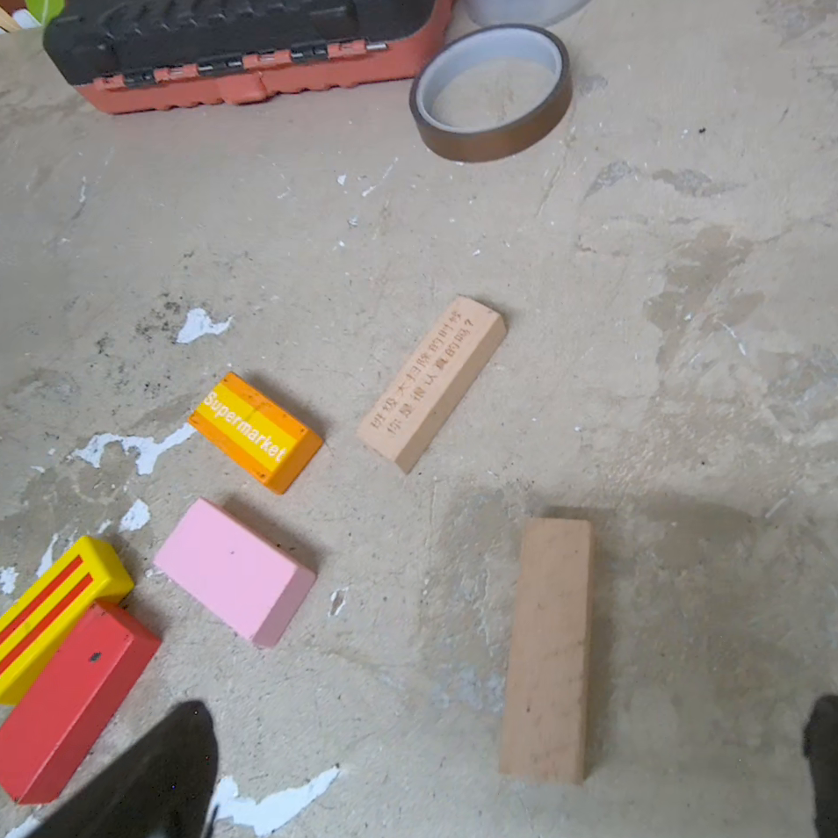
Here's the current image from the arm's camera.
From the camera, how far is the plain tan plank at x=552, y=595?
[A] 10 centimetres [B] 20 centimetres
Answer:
B
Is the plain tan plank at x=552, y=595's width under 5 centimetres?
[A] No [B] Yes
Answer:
B
